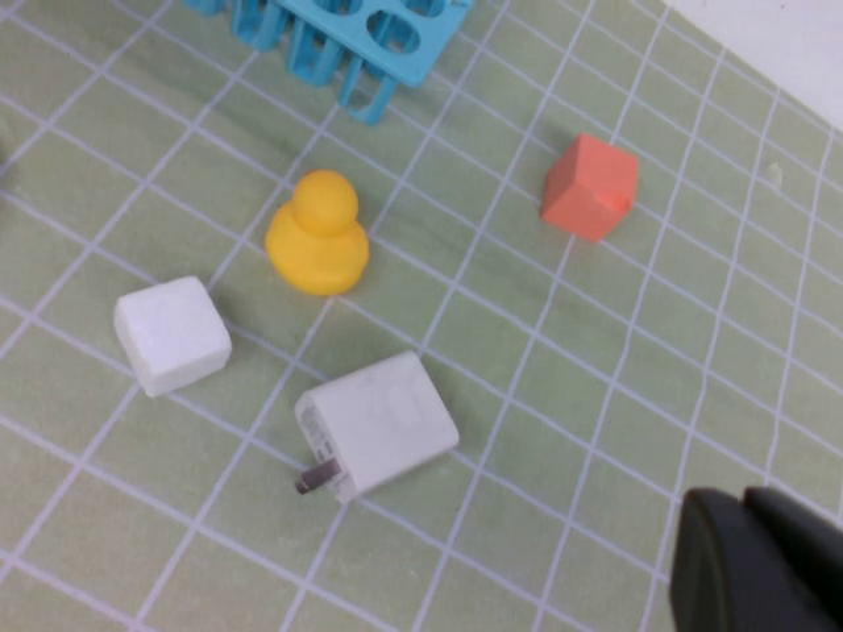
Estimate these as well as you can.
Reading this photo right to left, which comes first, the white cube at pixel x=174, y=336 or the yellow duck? The yellow duck
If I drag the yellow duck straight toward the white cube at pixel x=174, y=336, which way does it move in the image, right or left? Left
